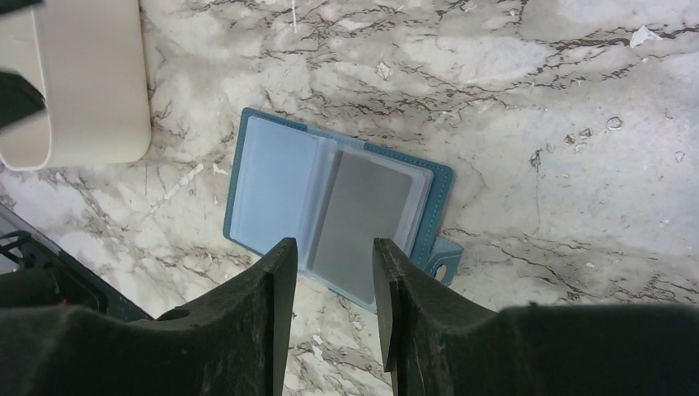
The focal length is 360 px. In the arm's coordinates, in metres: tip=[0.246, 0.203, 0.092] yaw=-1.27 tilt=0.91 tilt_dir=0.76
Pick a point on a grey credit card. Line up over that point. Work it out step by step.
Grey credit card: at (368, 200)
Going straight down, the gripper lands at: (397, 222)
Error right in the image ≈ -0.018 m
Error up in the image ≈ 0.013 m
Image right, in the arm's axes = (cos(yaw), sin(yaw)) = (cos(-1.27), sin(-1.27)) = (0.296, -0.955)
Image up, in the arm's axes = (-sin(yaw), cos(yaw)) = (0.955, 0.296)
Move = error right × image right + error up × image up = -0.018 × (0.296, -0.955) + 0.013 × (0.955, 0.296) = (0.007, 0.021) m
New position = tip + move = (0.246, 0.203) + (0.007, 0.021) = (0.253, 0.224) m
Distance to move = √(0.007² + 0.021²) = 0.022 m
Lined up to begin with (within 0.02 m)? 0.022 ≥ 0.02, so no
